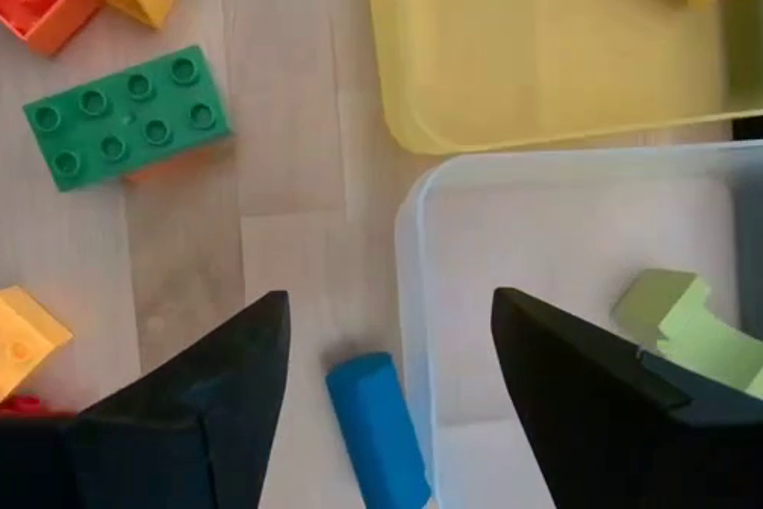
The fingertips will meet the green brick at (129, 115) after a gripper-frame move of 84 mm to the left, 35 mm up and 78 mm forward.
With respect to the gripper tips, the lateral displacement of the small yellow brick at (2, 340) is 142 mm to the left.
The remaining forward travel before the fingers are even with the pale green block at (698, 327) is 95 mm.
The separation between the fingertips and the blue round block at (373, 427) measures 106 mm.
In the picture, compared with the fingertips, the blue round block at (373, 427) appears lower.
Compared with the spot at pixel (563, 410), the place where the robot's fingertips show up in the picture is higher.
